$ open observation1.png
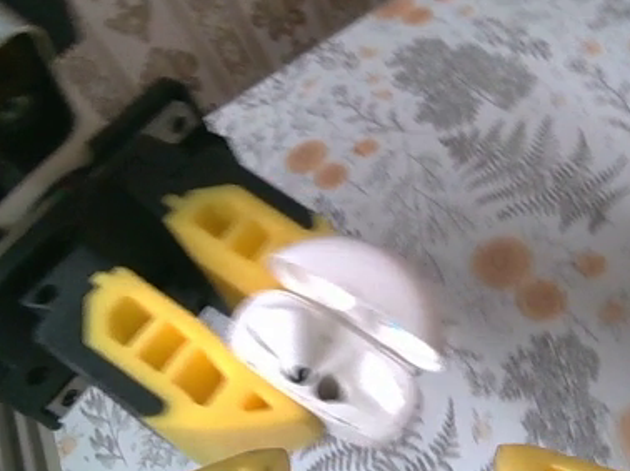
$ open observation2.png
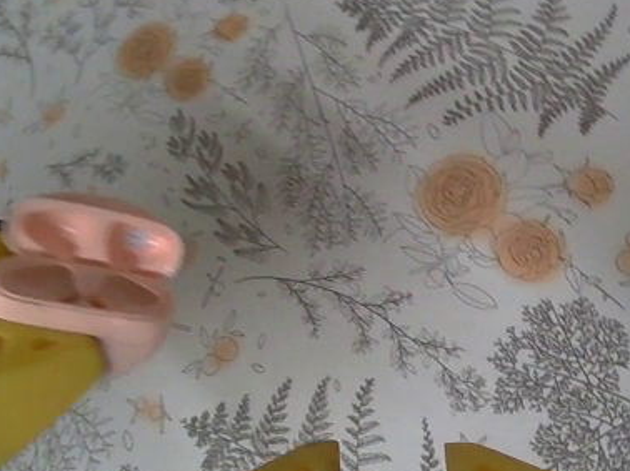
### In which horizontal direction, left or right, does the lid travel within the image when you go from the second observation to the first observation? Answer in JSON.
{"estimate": "right"}

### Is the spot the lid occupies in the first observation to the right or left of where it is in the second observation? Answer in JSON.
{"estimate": "right"}

